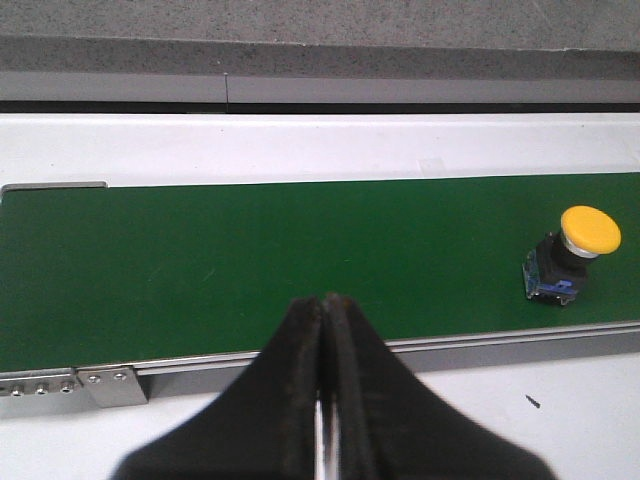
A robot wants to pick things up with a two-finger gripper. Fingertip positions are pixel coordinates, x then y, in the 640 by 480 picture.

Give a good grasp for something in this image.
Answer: [[532, 246], [608, 256]]

